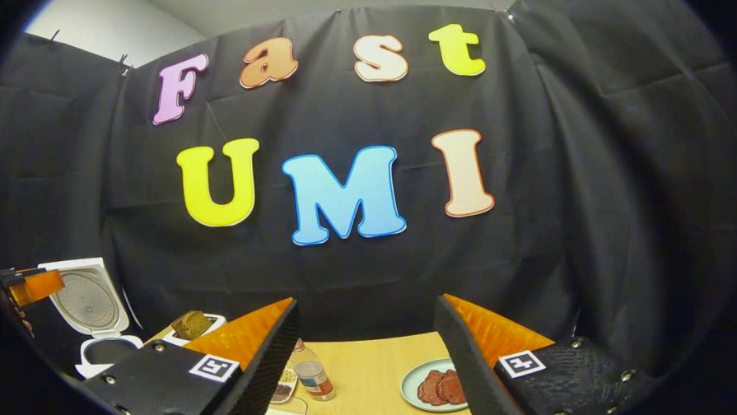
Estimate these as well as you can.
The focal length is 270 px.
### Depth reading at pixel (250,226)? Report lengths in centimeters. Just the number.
77.0

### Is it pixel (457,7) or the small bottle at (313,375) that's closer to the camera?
small bottle at (313,375)

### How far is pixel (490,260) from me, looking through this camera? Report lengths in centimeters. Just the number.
76.5

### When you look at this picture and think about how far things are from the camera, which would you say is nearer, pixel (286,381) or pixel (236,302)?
pixel (286,381)

